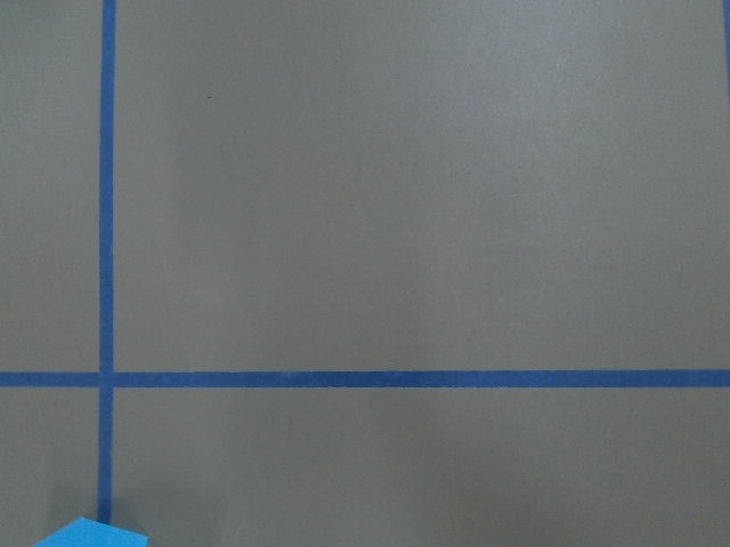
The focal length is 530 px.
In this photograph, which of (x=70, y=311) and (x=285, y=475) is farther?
(x=70, y=311)

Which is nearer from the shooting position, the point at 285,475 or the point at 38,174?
the point at 285,475

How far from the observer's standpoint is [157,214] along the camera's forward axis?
352mm

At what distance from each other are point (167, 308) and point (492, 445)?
0.22 m

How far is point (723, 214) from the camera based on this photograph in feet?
1.00

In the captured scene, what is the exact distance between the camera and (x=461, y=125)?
0.33 metres

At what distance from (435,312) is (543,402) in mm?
82

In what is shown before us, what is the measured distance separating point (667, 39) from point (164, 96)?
1.055 feet

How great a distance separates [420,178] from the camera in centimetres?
33.0

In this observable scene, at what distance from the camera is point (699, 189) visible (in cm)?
30.7

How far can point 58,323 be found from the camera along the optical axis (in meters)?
0.36

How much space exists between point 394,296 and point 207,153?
157 mm

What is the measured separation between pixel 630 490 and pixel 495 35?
0.28 metres

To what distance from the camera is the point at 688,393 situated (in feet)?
0.99

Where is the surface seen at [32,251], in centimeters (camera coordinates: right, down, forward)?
(-23.0, -1.4, 36.3)

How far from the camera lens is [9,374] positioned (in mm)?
359

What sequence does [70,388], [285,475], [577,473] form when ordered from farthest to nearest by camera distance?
[70,388]
[285,475]
[577,473]

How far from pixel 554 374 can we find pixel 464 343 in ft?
0.18

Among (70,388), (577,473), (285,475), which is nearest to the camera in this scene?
(577,473)

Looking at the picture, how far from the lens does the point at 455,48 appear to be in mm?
332

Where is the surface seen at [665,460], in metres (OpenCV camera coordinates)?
(0.172, 0.109, 0.300)

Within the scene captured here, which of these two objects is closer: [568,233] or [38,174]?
[568,233]

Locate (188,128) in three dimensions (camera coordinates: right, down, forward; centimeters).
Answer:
(-11.8, -9.6, 35.3)
